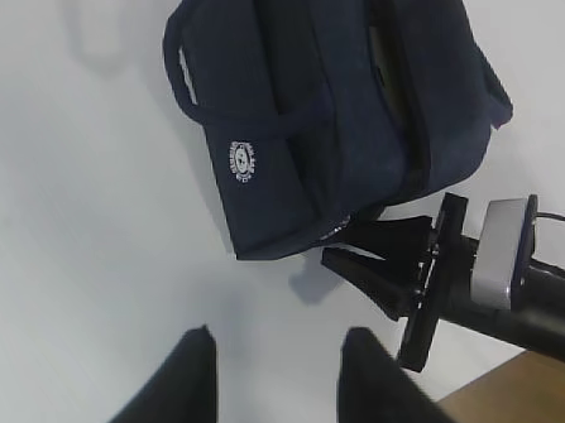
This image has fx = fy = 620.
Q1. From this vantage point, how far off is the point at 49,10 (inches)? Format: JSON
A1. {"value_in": 18.6}

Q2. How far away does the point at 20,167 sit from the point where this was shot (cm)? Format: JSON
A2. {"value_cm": 45.4}

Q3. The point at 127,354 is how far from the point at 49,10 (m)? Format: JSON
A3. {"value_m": 0.267}

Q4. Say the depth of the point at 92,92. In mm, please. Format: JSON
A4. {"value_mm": 478}

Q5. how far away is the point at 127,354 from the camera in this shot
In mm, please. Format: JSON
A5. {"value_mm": 466}

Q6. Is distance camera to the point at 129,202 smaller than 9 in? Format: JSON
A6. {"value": false}

